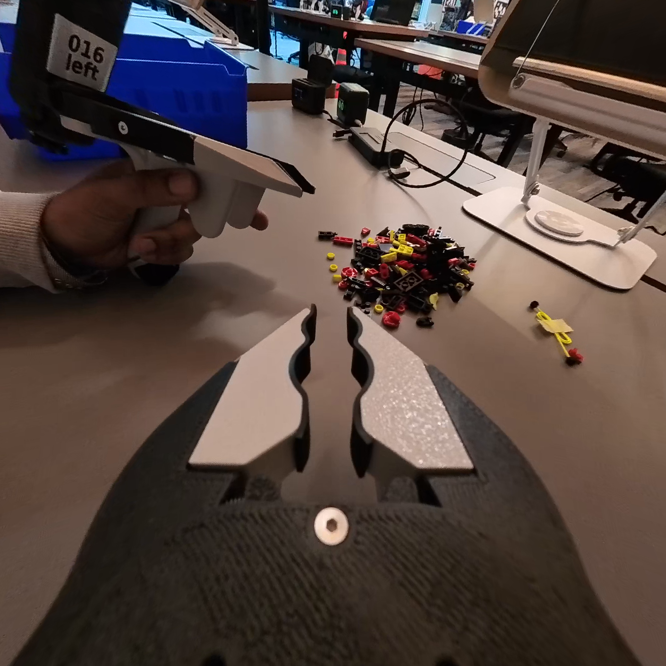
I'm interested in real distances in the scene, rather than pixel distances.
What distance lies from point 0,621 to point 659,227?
11.250ft

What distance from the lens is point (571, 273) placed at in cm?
33.0

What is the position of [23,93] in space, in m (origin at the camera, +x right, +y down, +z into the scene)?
(-0.192, -0.148, 0.173)

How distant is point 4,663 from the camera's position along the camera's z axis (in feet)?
0.351

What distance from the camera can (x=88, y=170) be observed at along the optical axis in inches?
14.31

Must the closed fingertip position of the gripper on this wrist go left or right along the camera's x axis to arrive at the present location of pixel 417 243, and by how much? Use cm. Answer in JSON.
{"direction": "right", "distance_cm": 9.8}

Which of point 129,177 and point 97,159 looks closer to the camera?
point 129,177

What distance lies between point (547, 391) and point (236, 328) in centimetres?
24.8

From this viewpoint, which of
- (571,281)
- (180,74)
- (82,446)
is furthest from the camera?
(180,74)

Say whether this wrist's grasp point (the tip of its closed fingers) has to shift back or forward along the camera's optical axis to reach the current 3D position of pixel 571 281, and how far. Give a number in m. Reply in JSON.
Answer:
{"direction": "forward", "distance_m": 0.166}

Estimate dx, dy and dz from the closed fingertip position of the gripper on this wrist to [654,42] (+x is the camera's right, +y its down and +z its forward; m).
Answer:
(0.269, -0.229, 0.081)

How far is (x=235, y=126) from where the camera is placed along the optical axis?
1.402 feet

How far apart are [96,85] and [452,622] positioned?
319mm

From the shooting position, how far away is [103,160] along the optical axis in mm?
389

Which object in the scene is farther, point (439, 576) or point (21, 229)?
point (21, 229)

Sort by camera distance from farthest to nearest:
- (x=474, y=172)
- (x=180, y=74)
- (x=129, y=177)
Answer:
(x=474, y=172)
(x=180, y=74)
(x=129, y=177)

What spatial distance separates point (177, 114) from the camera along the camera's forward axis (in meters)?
0.385

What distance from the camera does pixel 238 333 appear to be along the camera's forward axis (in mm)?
221

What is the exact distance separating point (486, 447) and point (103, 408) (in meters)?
0.208

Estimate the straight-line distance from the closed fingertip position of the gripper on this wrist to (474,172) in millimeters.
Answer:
528

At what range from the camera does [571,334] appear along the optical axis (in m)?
0.261

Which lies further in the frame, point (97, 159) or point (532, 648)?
point (97, 159)

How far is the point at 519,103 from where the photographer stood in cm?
30.4

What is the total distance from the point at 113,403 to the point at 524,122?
7.344 feet

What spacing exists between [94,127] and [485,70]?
0.396 metres

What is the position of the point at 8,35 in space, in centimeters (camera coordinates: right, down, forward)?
(-43.7, -40.1, 37.7)

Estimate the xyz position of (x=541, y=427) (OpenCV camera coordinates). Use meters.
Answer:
(0.147, 0.066, 0.196)
